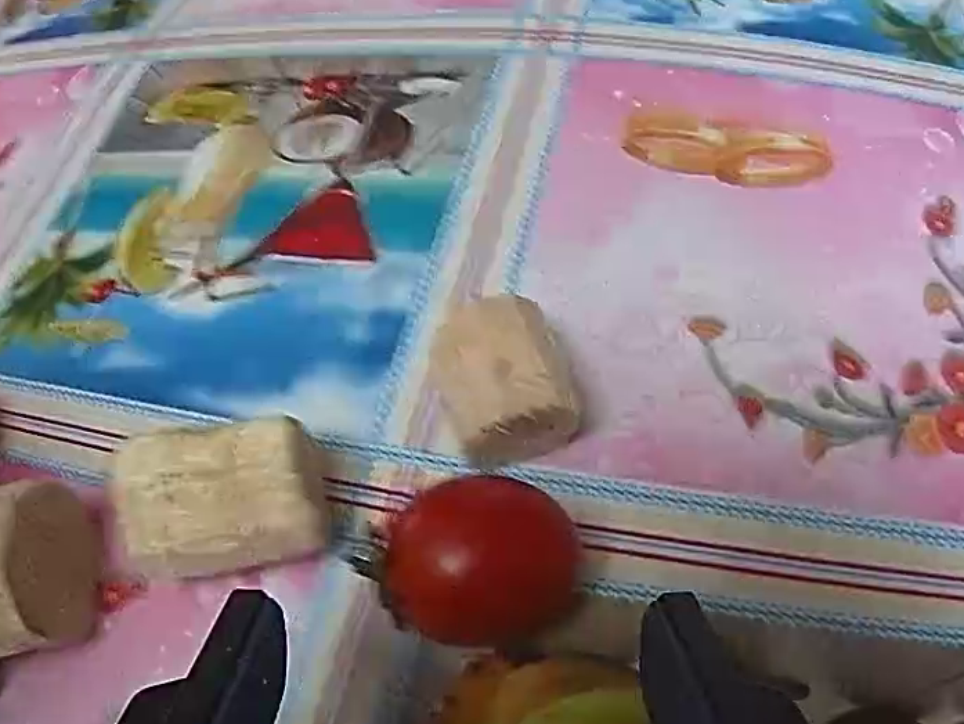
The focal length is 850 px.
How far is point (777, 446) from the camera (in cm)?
16.1
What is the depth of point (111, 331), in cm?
20.4
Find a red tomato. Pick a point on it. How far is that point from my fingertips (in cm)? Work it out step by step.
Where the fingertips would meet: at (465, 626), depth ≈ 12.9 cm
Red tomato: at (484, 561), depth ≈ 13.1 cm
Forward = object depth − fingertip depth = 13.1 − 12.9 = 0.2 cm
Right of the fingertips ≈ 0.3 cm
Down from the fingertips ≈ -1.0 cm
Total distance = √(forward² + right² + down²) = √(0.2² + 0.3² + (-1.0)²) = 1.1 cm
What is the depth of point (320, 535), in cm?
15.1
